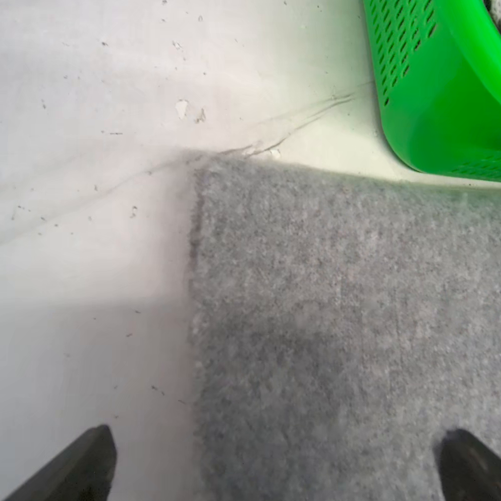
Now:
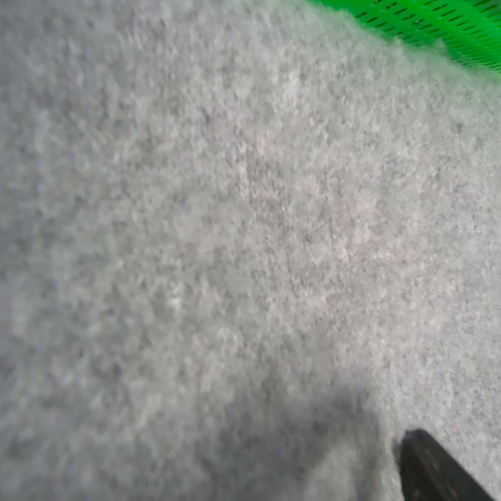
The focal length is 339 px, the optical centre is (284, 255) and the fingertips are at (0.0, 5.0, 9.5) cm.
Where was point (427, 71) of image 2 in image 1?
[492, 213]
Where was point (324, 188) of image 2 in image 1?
[393, 299]
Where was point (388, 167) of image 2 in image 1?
[449, 285]
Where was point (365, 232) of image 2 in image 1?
[426, 330]
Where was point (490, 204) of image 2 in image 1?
out of view
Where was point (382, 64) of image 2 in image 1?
[445, 216]
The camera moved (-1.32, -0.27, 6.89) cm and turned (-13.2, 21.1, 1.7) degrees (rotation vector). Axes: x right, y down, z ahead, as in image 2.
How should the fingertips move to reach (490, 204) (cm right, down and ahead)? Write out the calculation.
In image 1: out of view, so can't triangulate
Depth ≈ 18.6 cm
Right of the camera ≈ 11.3 cm
Down from the camera ≈ -2.6 cm
From the fingertips = (right, down, depth) - fingertips = (11.3, -2.6, 18.6) - (0.0, 5.0, 9.5) = (11.3, -7.6, 9.1) cm
Would closing now pinch that exact spot? no
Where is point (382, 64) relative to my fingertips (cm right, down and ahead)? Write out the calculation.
In image 1: (445, 216)
Lens distortion: small, but non-square pixels can throw off triangulation
Depth ≈ 13.8 cm
Right of the camera ≈ 4.0 cm
Down from the camera ≈ -7.3 cm
From the fingertips = (right, down, depth) - fingertips = (4.0, -7.3, 13.8) - (0.0, 5.0, 9.5) = (4.0, -12.3, 4.3) cm
Would closing now pinch that exact spot? no
